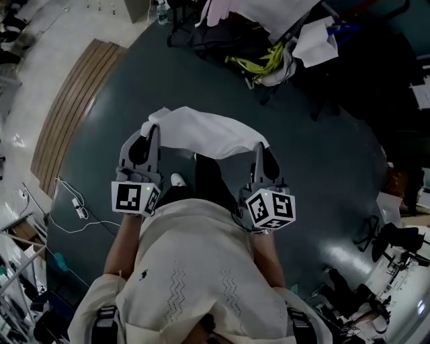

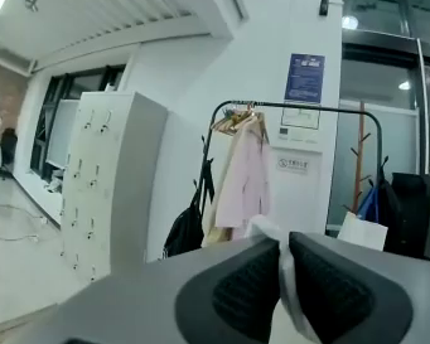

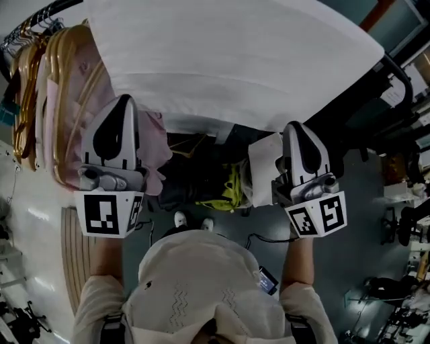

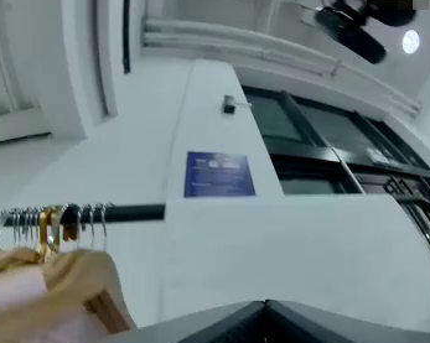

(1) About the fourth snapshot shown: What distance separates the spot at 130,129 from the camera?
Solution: 1.14 m
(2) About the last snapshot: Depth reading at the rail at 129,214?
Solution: 0.24 m
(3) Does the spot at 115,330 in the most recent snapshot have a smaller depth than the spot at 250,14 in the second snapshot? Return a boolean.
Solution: true
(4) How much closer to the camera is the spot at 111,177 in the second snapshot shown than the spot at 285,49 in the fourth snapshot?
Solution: 1.32 m
